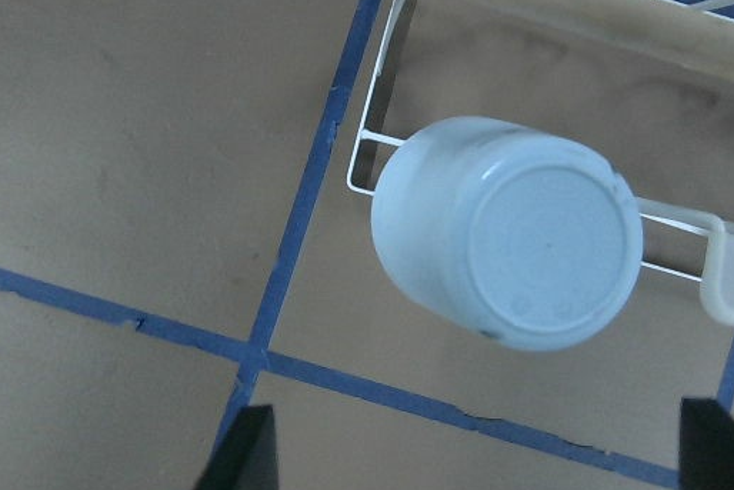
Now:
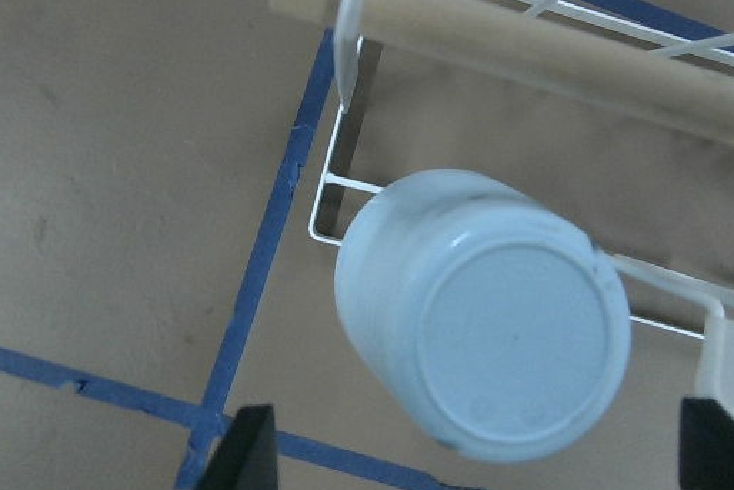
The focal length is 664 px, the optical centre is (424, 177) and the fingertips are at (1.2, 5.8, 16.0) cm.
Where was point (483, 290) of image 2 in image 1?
[522, 204]
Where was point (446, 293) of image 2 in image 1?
[491, 206]
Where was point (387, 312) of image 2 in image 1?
[440, 223]
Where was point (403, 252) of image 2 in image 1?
[452, 173]
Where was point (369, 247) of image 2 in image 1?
[414, 175]
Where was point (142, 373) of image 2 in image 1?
[194, 312]
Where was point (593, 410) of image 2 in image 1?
[612, 307]
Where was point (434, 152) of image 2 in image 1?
[460, 110]
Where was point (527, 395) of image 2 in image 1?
[558, 293]
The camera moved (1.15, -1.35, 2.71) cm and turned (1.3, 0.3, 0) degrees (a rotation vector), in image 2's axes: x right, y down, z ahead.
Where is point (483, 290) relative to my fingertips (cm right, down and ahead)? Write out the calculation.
Same point in image 1: (522, 204)
Lens distortion: small
With the camera's turn undone = (522, 204) rotated by (-1.3, -0.3, 0) degrees = (519, 219)
Parallax in y = 219 - 290 = -71 px
Pixels from centre = 219 - 177 = 42 px
Depth = (focal length * move down - pixels from centre * move ahead) / parallax = (664 * (-1.35) - 42 * 2.71) / (-71) = (-896.4 - 113.82) / (-71) = -1010.22 / (-71) = 14.2 cm
Right of the camera = (x - centre x) * depth / focal length = (483 - 424) * 14.2 / 664 = 1.3 cm
Down from the camera = (y - centre y) * depth / focal length = (290 - 177) * 14.2 / 664 = 2.4 cm
From the fingertips = (right, down, depth) - fingertips = (1.3, 2.4, 14.2) - (1.2, 5.8, 16.0) = (0.1, -3.4, -1.8) cm
Between the fingers? no
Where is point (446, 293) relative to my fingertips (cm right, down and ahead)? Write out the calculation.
Same point in image 1: (491, 206)
Lens distortion: small
With the camera's turn undone = (491, 206) rotated by (-1.3, -0.3, 0) degrees = (488, 221)
Parallax in y = 221 - 293 = -72 px
Pixels from centre = 221 - 177 = 44 px
Depth = (focal length * move down - pixels from centre * move ahead) / parallax = (664 * (-1.35) - 44 * 2.71) / (-72) = (-896.4 - 119.24) / (-72) = -1015.64 / (-72) = 14.1 cm
Right of the camera = (x - centre x) * depth / focal length = (446 - 424) * 14.1 / 664 = 0.5 cm
Down from the camera = (y - centre y) * depth / focal length = (293 - 177) * 14.1 / 664 = 2.5 cm
From the fingertips = (right, down, depth) - fingertips = (0.5, 2.5, 14.1) - (1.2, 5.8, 16.0) = (-0.7, -3.3, -1.9) cm
Between the fingers? no
